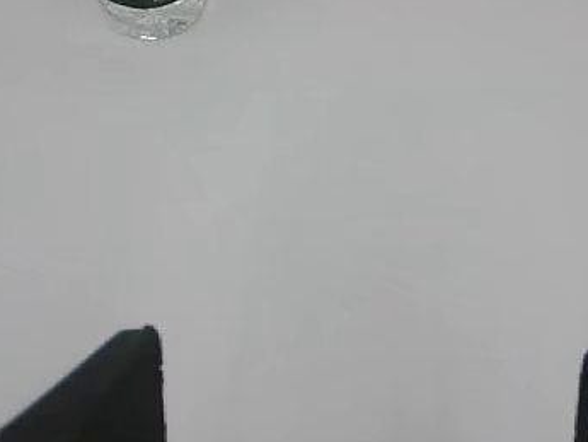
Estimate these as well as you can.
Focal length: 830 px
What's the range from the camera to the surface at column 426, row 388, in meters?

Close to 0.362 m.

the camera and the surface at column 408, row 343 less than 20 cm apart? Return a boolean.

false

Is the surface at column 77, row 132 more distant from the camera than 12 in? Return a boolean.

true

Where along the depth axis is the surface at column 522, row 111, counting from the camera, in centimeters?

46.0 cm from the camera.

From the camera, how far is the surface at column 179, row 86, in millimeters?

471 mm from the camera.

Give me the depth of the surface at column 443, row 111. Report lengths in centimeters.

About 45.9 cm.

